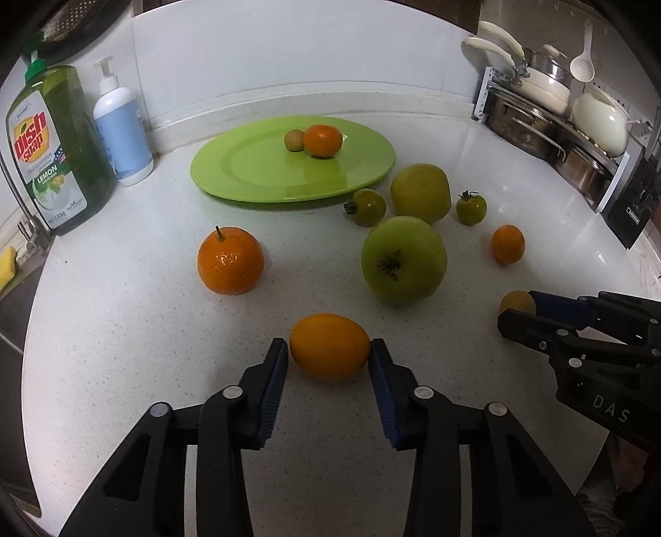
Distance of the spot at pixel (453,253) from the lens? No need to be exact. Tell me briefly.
The spot at pixel (453,253) sits about 0.18 m away.
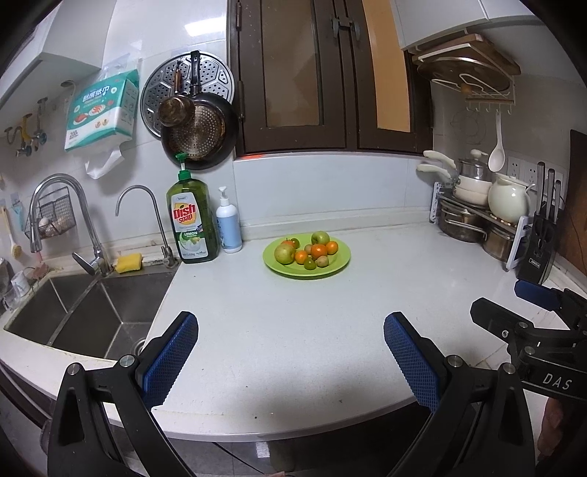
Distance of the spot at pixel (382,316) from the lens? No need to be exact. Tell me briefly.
The spot at pixel (382,316) sits about 0.38 m away.
